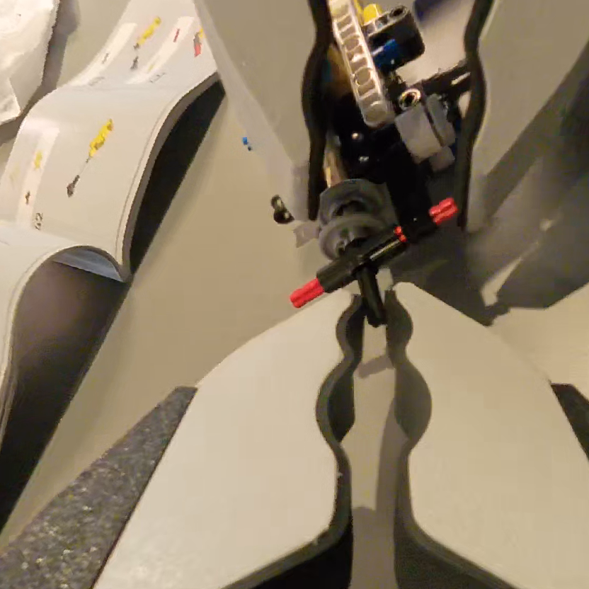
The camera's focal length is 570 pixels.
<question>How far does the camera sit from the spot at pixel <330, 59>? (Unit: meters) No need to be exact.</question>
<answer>~0.17 m</answer>
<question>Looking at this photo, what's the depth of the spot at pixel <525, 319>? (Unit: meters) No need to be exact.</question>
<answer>~0.15 m</answer>
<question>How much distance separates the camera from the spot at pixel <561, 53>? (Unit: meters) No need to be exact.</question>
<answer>~0.11 m</answer>
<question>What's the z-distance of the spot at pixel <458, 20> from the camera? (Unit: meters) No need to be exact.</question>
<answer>~0.21 m</answer>
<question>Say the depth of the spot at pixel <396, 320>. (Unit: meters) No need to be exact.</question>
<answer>~0.12 m</answer>
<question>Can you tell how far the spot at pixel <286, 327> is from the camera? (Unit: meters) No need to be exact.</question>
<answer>~0.11 m</answer>
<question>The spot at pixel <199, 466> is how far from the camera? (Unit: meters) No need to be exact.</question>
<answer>~0.08 m</answer>
